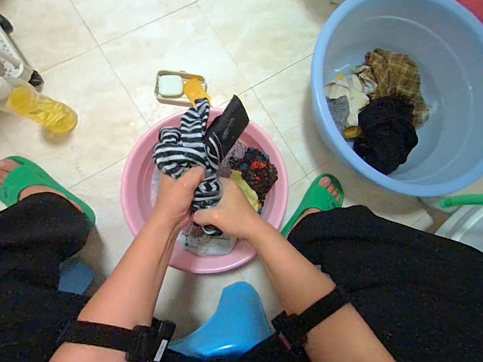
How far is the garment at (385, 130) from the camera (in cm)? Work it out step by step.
Opposite edges: (386, 96), (386, 175)
Real size ≈ 22.2 cm
Size in the image = 175 - 96 = 79 px
Focal length ≈ 260 px
Depth = focal length * real size / size in the image = 260 * 22.2 / 79 = 73.1 cm
